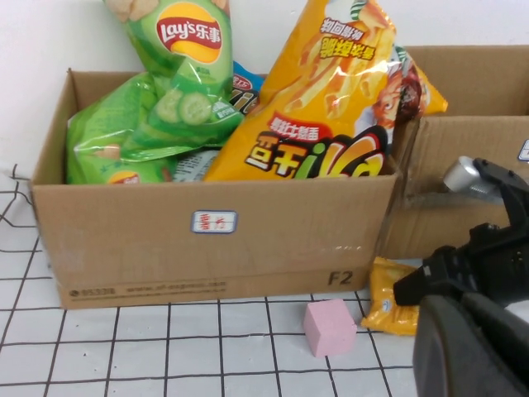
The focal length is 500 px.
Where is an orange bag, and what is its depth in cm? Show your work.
Position in the image: (322, 121)
Edges: (268, 77), (389, 148)
Span in the image = sqrt((389 - 268)**2 + (148 - 77)**2) = 140 px
Actual span ~ 13.4 cm
Distance from the camera = focal length * actual span / span in the image = 500 * 13.4 / 140 = 47.9 cm
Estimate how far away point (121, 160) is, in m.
0.451
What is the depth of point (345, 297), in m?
0.552
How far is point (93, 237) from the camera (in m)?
0.434
